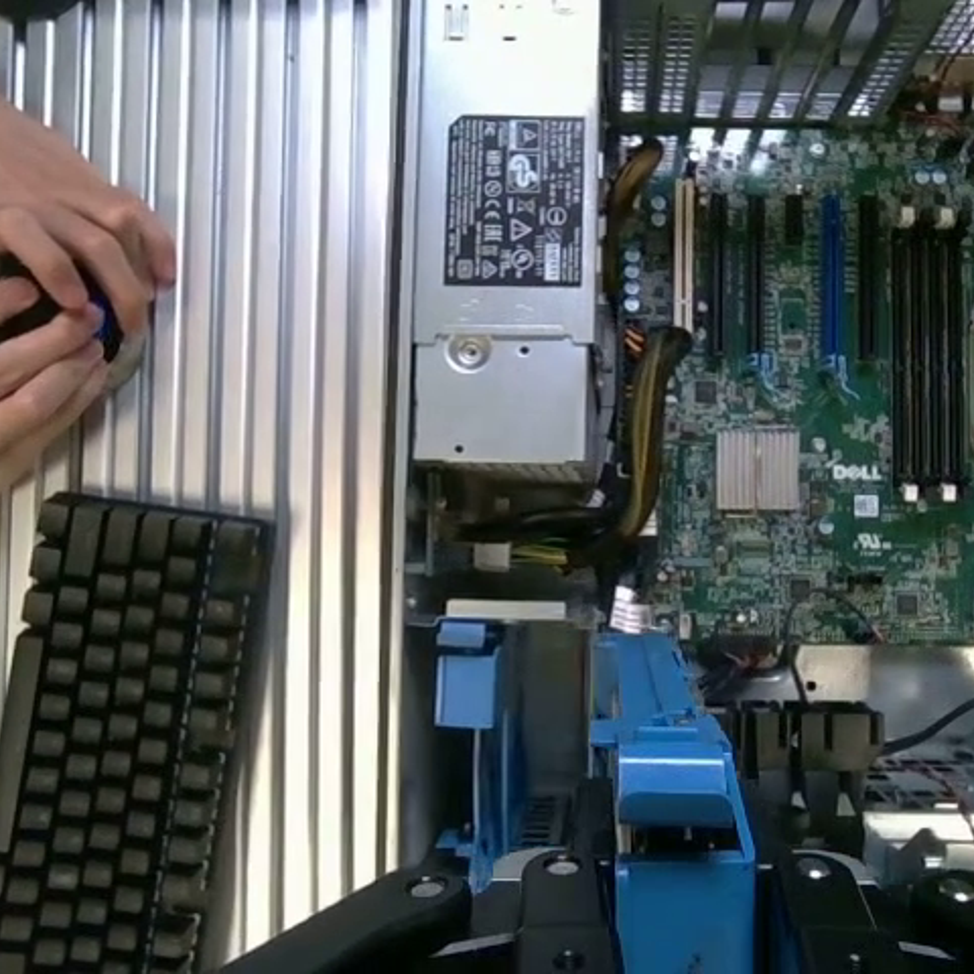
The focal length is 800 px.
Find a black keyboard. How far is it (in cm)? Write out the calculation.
Location: (145, 603)
Opposite edges: (2, 728), (230, 768)
Span in the image = √((230 - 2)² + (768 - 728)²) = 231 px
Actual span ≈ 11.8 cm
Distance from the camera = focal length × actual span / span in the image = 800 × 11.8 / 231 = 40.9 cm
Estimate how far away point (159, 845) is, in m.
0.41
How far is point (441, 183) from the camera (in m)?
0.29
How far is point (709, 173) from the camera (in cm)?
43.5
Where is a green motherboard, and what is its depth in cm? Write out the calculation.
Location: (847, 498)
Opposite edges: (917, 122), (917, 644)
Span in the image = 644 - 122 = 522 px
Actual span ≈ 28.4 cm
Distance from the camera = focal length × actual span / span in the image = 800 × 28.4 / 522 = 43.5 cm
